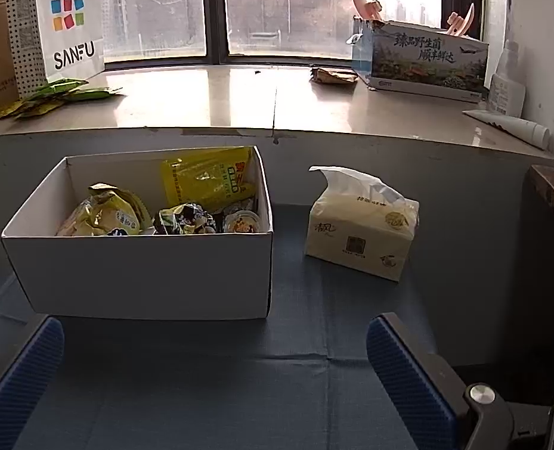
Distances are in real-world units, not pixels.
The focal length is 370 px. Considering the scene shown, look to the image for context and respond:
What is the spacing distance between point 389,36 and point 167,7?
2.143ft

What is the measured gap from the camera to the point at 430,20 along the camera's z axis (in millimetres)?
921

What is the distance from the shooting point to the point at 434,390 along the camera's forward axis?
0.255 feet

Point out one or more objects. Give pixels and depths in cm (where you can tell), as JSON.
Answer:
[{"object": "small jelly cup", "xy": [241, 224]}, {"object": "white cardboard box", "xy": [145, 274], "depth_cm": 34.9}, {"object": "windowsill", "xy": [247, 104], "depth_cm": 64.4}, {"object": "blue-covered table", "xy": [217, 426], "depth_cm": 29.3}, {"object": "tissue pack", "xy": [361, 226], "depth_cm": 44.1}, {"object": "yellow pouch", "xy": [208, 176], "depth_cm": 48.3}]

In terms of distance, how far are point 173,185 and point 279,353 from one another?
0.841ft

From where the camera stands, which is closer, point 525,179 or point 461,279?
point 525,179

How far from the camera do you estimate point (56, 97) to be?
65.0cm

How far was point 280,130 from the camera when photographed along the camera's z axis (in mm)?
544

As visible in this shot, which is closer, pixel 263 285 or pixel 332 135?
pixel 263 285

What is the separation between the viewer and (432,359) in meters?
0.09

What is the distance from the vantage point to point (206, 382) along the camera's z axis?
33.1cm

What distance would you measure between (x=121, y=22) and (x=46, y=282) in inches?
37.17

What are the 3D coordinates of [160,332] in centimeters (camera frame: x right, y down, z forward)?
(-12.4, 12.0, 37.6)

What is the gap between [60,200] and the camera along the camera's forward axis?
0.45 m

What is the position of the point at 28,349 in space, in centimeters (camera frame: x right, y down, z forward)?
(-6.5, 3.5, 7.8)

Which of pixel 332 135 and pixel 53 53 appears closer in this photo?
pixel 332 135

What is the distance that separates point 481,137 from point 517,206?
147 millimetres

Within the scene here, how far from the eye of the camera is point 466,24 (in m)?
0.71
